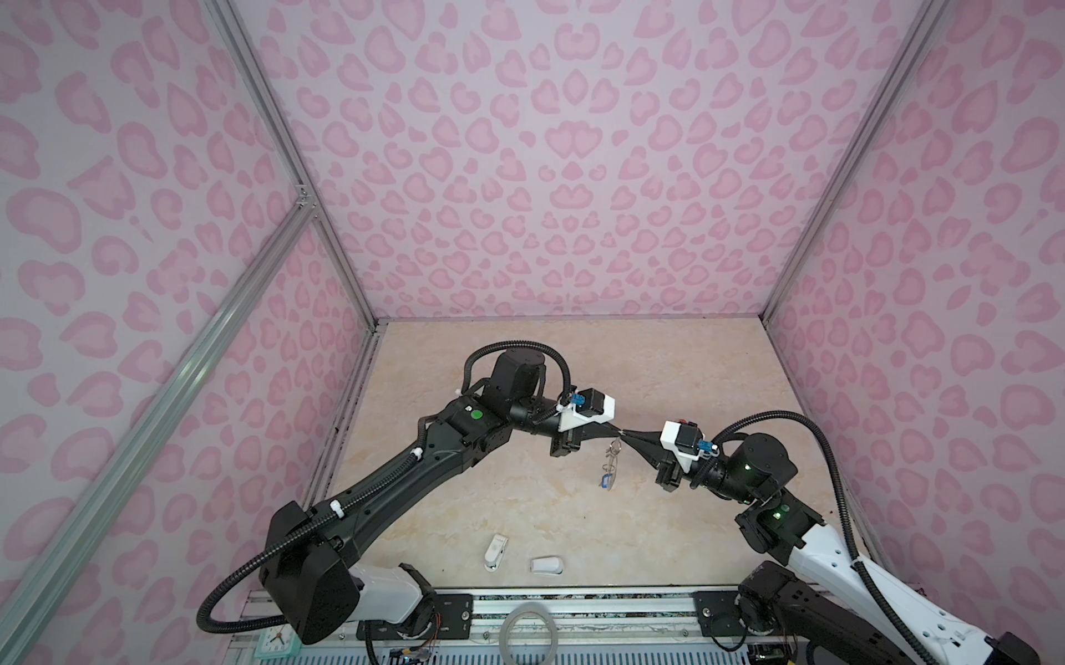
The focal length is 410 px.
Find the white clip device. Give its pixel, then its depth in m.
(494, 554), 0.784 m
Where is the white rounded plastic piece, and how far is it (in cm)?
(545, 565), 78.6 cm
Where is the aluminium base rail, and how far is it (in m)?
(598, 625), 0.744 m
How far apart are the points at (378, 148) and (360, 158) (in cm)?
4.9
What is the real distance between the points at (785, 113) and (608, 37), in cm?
39.1
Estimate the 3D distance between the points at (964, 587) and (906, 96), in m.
0.879
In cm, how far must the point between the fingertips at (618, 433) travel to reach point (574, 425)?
10.5
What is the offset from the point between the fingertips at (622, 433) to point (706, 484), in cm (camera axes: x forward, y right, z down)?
-5.3, 11.5, 6.4
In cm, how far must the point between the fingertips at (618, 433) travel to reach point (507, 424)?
19.4
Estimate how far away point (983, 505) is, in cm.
67.1
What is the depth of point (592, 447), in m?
0.675
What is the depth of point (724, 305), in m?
1.236
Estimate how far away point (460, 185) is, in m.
0.955
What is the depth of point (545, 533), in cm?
84.5
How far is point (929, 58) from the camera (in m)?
0.728
